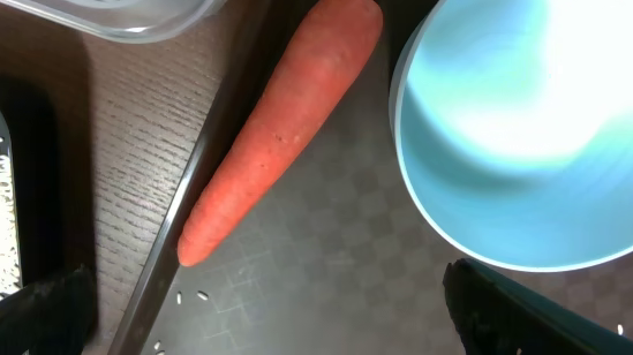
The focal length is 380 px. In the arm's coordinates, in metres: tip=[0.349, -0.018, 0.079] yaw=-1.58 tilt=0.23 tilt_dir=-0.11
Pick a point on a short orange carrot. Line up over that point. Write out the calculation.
Short orange carrot: pixel (279, 129)
Spot straight below the gripper: (264, 193)
Gap right in the image: about 0.006 m
Gap up in the image: about 0.028 m
Image right, in the arm's axes = (cos(yaw), sin(yaw)) = (cos(-1.58), sin(-1.58)) = (-0.009, -1.000)
Image up, in the arm's axes = (-sin(yaw), cos(yaw)) = (1.000, -0.009)
Move = gap right * image right + gap up * image up = 0.006 * (-0.009, -1.000) + 0.028 * (1.000, -0.009) = (0.028, -0.006) m
New position = tip + move = (0.349, -0.018) + (0.028, -0.006) = (0.377, -0.024) m
Length of the move = sqrt(0.028^2 + (-0.006)^2) = 0.029 m
Already lined up (within 0.02 m)? 0.029 >= 0.02, so no
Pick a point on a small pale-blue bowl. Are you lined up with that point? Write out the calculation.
Small pale-blue bowl: pixel (522, 113)
Spot straight below the gripper: (264, 193)
Gap right in the image: about 0.118 m
Gap up in the image: about 0.032 m
Image right, in the arm's axes = (cos(yaw), sin(yaw)) = (cos(-1.58), sin(-1.58)) = (-0.009, -1.000)
Image up, in the arm's axes = (-sin(yaw), cos(yaw)) = (1.000, -0.009)
Move = gap right * image right + gap up * image up = 0.118 * (-0.009, -1.000) + 0.032 * (1.000, -0.009) = (0.031, -0.118) m
New position = tip + move = (0.349, -0.018) + (0.031, -0.118) = (0.380, -0.136) m
Length of the move = sqrt(0.031^2 + (-0.118)^2) = 0.122 m
Lined up (within 0.02 m)? 0.122 >= 0.02, so no
